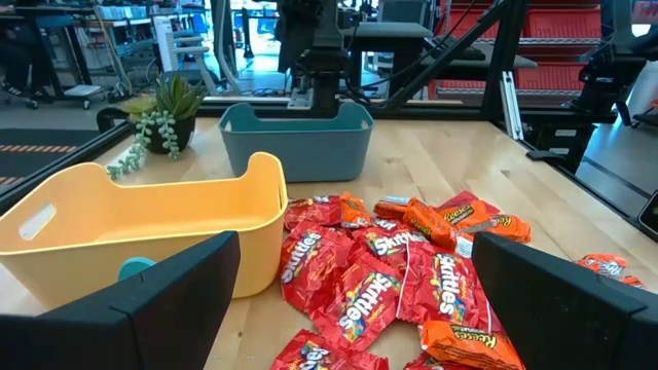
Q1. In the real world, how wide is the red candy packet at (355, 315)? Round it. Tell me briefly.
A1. The red candy packet at (355, 315) has a width of 5 centimetres.

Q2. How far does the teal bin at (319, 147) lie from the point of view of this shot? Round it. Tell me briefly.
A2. The range from the camera to the teal bin at (319, 147) is 43 centimetres.

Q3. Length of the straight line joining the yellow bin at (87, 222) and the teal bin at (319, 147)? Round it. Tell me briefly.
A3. The yellow bin at (87, 222) and the teal bin at (319, 147) are 26 centimetres apart.

